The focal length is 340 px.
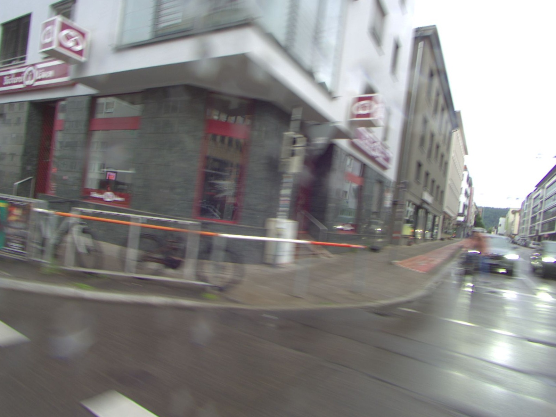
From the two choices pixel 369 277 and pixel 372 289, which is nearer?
pixel 372 289

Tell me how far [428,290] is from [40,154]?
13.1 m

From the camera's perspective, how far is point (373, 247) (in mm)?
15450

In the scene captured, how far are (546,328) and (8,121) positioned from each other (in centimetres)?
1634

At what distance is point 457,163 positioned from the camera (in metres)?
45.5

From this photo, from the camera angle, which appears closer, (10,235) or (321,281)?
(10,235)

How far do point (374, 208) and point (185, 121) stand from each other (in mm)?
11404

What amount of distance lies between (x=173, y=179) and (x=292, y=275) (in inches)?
133

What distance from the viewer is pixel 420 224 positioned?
27.8 meters

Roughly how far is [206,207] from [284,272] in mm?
2313

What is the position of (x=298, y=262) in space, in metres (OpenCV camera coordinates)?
(0.55, 1.37, 9.07)

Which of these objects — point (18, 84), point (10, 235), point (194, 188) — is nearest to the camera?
point (10, 235)

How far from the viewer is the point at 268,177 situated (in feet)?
27.4

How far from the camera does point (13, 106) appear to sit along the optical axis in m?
12.2

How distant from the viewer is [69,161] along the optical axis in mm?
10024

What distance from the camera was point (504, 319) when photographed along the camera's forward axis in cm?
636

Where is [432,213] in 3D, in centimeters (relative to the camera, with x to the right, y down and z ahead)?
(1493, 47, 3330)

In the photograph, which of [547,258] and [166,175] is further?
[547,258]

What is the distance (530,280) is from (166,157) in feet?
45.6

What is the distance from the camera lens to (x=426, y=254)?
19021mm

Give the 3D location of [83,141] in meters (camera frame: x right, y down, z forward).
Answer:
(-5.53, -1.83, 9.77)

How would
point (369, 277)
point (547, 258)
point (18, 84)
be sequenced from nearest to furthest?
point (369, 277), point (18, 84), point (547, 258)

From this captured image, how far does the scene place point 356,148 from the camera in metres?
13.3
